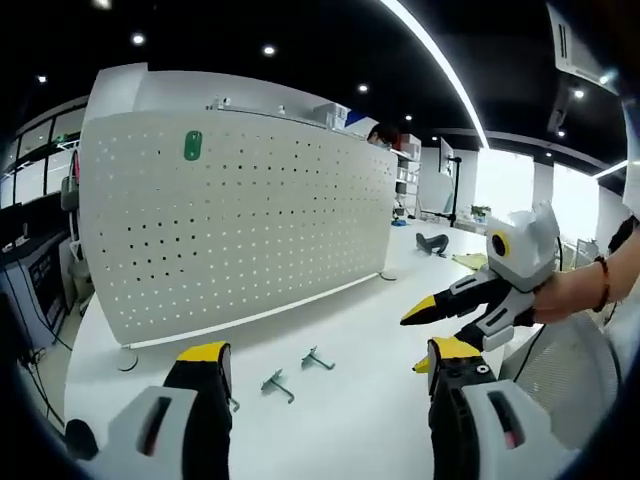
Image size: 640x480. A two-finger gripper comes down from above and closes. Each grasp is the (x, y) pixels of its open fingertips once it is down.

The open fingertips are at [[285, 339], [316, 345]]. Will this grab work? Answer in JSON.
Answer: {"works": false, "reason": "misses"}

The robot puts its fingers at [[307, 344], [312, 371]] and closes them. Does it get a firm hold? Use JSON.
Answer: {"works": true}

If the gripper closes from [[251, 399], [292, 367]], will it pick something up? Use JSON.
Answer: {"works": true}

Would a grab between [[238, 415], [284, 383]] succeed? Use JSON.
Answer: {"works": false, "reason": "slips"}

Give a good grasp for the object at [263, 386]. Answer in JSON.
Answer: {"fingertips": [[256, 397], [288, 369]]}

